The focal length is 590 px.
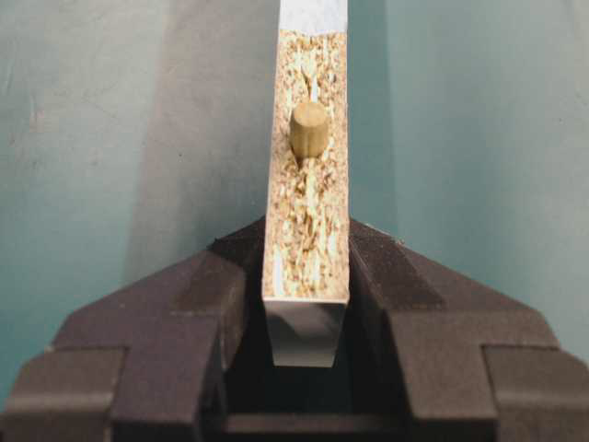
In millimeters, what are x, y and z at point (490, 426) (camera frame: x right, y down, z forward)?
(26, 27, 75)

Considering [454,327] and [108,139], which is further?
[108,139]

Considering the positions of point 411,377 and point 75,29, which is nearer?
point 411,377

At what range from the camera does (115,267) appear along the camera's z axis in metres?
0.171

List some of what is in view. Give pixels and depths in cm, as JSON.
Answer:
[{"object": "rod", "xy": [310, 132], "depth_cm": 13.0}]

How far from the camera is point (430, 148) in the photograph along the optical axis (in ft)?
0.622

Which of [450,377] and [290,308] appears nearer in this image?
[450,377]

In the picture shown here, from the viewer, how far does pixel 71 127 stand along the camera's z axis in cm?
19.1

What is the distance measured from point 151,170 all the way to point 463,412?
0.435 feet

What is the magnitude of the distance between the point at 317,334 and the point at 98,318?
0.067 m

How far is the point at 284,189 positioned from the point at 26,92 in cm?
12.0

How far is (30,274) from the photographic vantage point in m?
0.170

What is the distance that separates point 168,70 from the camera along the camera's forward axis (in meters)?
0.201

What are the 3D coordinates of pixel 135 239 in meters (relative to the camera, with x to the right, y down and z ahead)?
(-0.044, 0.006, 0.175)

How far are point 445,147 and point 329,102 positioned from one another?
7.6 centimetres

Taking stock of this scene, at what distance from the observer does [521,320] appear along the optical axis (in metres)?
0.090

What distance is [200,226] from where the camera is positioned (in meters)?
0.177

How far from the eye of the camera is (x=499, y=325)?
0.089 m
